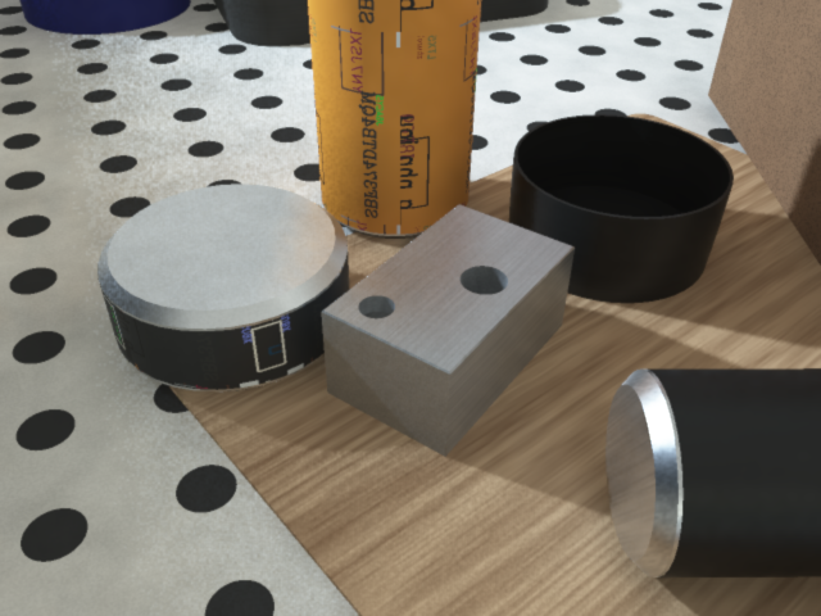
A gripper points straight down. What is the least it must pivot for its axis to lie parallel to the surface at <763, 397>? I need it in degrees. 88°
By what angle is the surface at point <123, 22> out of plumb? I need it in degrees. 0°
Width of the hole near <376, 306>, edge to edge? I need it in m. 0.011 m
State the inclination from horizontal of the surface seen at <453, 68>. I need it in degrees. 90°
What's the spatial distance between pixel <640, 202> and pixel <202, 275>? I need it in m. 0.200 m
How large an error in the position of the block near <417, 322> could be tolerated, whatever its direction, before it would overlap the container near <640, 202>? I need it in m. 0.018 m
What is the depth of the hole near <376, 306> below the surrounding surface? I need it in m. 0.006 m
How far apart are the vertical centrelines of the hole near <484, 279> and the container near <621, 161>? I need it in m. 0.095 m
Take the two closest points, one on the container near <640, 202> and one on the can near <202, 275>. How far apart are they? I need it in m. 0.072 m
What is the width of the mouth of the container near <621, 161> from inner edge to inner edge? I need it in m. 0.082 m
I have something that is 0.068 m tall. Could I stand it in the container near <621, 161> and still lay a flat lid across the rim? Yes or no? no
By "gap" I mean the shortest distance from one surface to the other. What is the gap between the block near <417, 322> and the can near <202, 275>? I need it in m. 0.010 m
